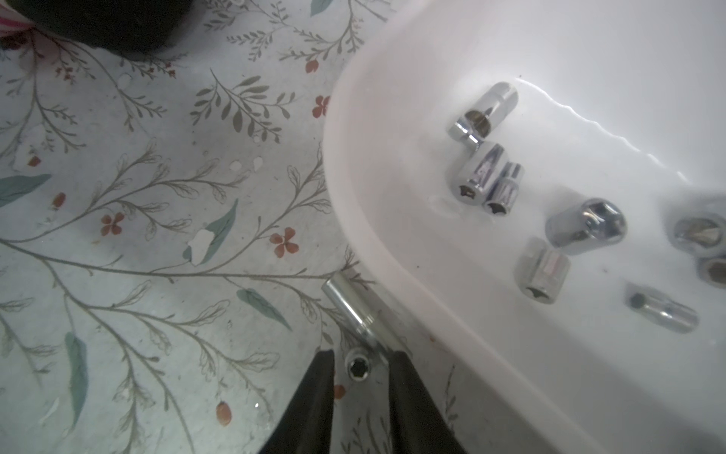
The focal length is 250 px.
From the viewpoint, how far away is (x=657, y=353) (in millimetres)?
112

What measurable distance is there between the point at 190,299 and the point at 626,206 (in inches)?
8.78

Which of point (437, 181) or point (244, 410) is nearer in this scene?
point (244, 410)

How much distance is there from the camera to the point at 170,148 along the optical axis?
145mm

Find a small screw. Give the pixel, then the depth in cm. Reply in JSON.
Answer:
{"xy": [359, 369], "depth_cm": 11.2}

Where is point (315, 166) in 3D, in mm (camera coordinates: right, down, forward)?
(-25, -30, 143)

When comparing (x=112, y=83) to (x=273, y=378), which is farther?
(x=112, y=83)

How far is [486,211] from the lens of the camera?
13.1cm

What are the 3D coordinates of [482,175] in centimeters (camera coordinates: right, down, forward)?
(5.9, -2.1, 12.2)

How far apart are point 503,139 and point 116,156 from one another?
8.61 inches

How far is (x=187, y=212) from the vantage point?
0.439ft

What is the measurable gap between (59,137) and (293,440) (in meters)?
0.204

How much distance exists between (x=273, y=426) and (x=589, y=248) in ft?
0.518

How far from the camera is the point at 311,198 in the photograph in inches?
5.40

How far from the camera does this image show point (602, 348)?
0.370 ft

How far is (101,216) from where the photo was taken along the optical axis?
0.434 feet

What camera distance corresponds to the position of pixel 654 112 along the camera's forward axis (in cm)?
11.4

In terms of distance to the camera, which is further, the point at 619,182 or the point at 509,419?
the point at 619,182
